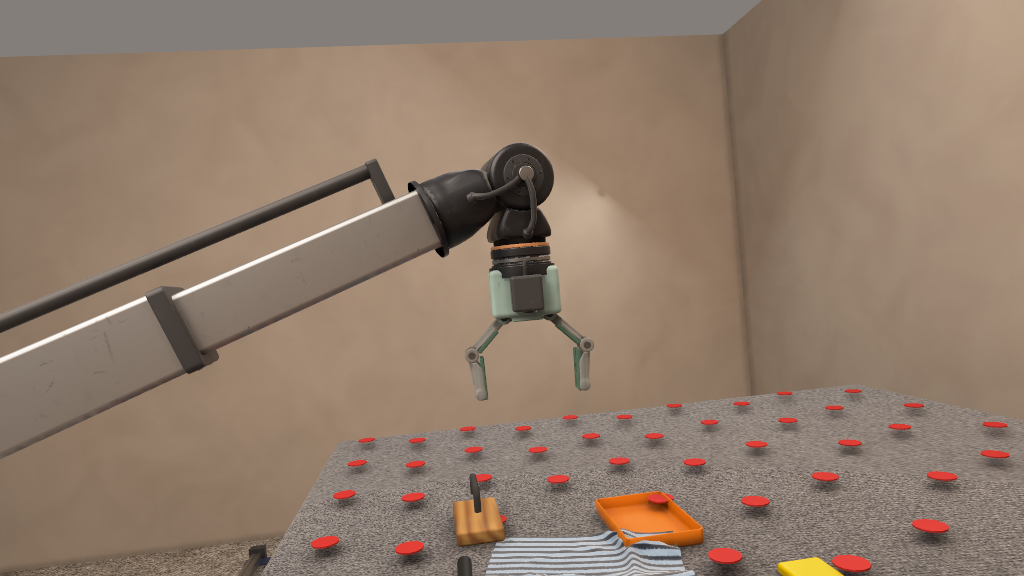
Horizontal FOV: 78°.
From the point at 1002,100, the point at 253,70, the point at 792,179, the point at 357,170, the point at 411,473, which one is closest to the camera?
the point at 357,170

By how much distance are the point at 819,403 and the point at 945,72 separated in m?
1.178

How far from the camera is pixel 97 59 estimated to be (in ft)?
10.306

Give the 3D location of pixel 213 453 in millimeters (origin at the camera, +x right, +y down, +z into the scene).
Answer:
(-1511, 838, 3207)

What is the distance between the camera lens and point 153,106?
10.416 feet

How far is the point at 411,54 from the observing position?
131.64 inches

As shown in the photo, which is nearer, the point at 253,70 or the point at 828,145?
the point at 828,145

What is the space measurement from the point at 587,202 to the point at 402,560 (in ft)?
8.506

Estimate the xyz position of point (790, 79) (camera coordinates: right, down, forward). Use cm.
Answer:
(130.5, -97.7, 297.0)

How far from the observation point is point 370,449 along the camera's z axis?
6.457 ft

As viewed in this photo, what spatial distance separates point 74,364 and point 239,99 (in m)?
3.062

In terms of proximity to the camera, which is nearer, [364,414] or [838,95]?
[838,95]

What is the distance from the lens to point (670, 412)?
213.8 cm

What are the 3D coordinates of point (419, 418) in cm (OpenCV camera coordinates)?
(-48.8, 68.8, 334.3)

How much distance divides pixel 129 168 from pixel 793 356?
3.430 meters

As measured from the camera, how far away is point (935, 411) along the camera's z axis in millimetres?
1866

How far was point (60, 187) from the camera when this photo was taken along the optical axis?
3.117 metres

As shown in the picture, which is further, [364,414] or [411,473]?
[364,414]

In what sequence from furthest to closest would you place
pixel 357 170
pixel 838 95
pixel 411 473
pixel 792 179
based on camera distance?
pixel 792 179, pixel 838 95, pixel 411 473, pixel 357 170

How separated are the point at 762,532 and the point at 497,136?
264.7cm

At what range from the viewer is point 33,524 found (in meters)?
3.096

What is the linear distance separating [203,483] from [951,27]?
12.106ft

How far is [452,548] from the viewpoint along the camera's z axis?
1169 mm
